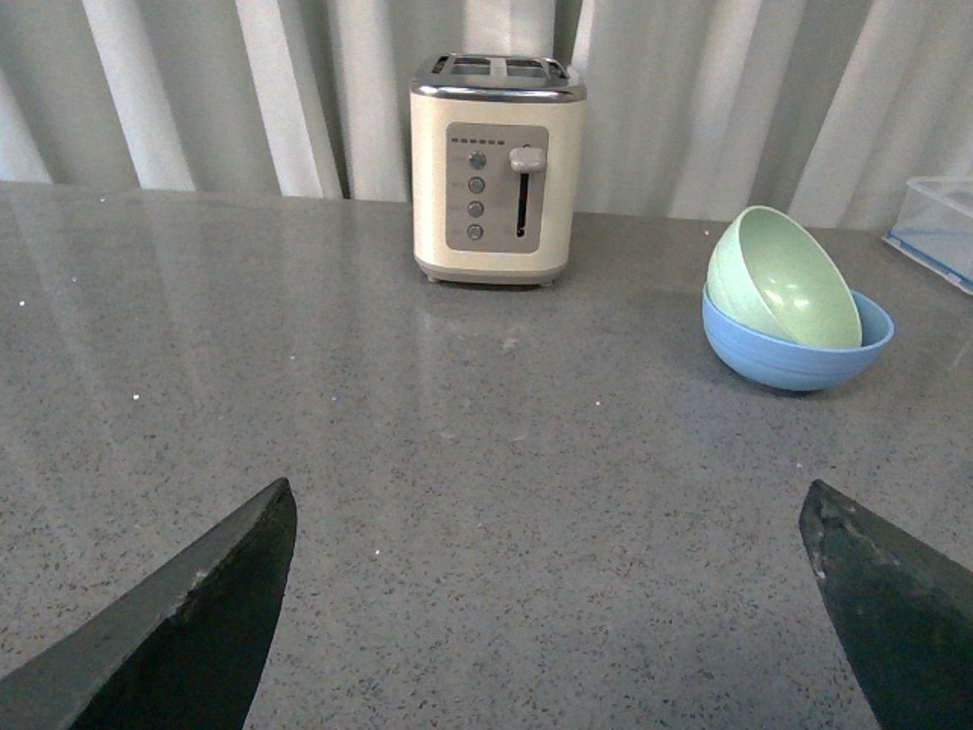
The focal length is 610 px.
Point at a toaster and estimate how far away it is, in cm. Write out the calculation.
Location: (497, 120)
Endpoints: (412, 166), (576, 173)
Size in pixels = √((576 − 412)² + (173 − 166)²) = 164 px
Actual size ≈ 14.2 cm
Depth = focal length × actual size / size in pixels = 610 × 14.2 / 164 = 52.8 cm
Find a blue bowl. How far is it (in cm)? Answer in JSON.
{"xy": [779, 364], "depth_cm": 43.3}
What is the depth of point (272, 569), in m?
0.09
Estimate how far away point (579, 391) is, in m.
0.44
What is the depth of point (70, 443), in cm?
37.7
